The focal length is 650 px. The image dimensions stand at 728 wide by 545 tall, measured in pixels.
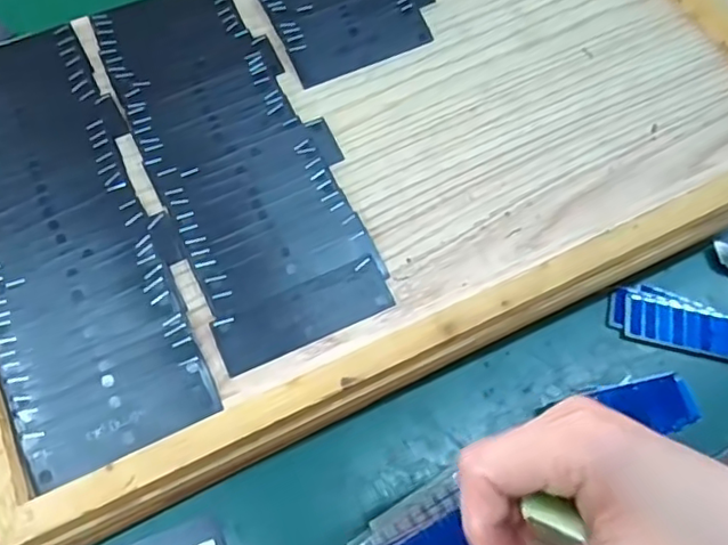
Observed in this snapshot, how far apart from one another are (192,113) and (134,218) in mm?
74

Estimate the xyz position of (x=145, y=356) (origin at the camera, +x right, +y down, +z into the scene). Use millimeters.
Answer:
(-108, 41, 314)

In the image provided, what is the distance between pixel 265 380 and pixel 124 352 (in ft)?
0.23

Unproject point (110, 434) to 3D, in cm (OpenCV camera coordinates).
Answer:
(-12.0, 7.7, 30.1)

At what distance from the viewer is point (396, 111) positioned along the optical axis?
39.2cm

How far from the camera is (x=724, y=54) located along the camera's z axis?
429 millimetres

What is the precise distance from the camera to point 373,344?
31.4 centimetres

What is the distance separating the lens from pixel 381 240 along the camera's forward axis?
360 millimetres

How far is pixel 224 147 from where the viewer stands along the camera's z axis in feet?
1.19

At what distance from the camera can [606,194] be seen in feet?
1.25

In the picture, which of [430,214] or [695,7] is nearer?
[430,214]

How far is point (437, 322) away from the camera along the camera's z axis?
0.32 meters

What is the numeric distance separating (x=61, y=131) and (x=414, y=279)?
0.22m

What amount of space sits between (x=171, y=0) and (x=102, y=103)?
0.09 metres

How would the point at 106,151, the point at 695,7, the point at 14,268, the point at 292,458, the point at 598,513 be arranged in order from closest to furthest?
the point at 598,513 → the point at 14,268 → the point at 106,151 → the point at 292,458 → the point at 695,7

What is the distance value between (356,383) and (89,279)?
14.7cm

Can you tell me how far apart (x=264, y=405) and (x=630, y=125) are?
270mm

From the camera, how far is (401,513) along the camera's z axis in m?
0.37

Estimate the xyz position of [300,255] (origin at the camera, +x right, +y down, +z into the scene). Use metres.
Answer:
(-0.035, -0.009, 0.343)

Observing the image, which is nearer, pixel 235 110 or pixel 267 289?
pixel 267 289

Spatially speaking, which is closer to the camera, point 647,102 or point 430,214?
point 430,214

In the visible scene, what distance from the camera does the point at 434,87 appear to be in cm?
40.0

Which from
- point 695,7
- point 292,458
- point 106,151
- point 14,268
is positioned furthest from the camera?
point 695,7
